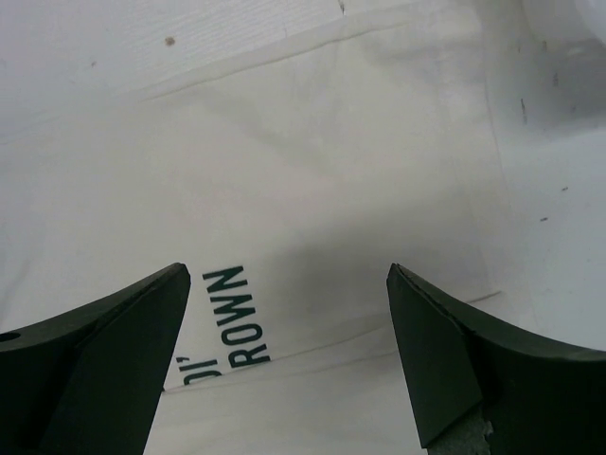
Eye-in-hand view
<question>Hey, which is nearer the camera, the point at (30,414) or the point at (368,228)?</question>
<answer>the point at (30,414)</answer>
<question>What distance is the point at (339,253) from the camera at?</question>
<answer>24.9 cm</answer>
<question>How far back from the lens is the point at (382,160)?</question>
<answer>23.8 cm</answer>
<question>How far is the point at (286,258) from me, looking through this camera?</question>
<answer>25.2 cm</answer>
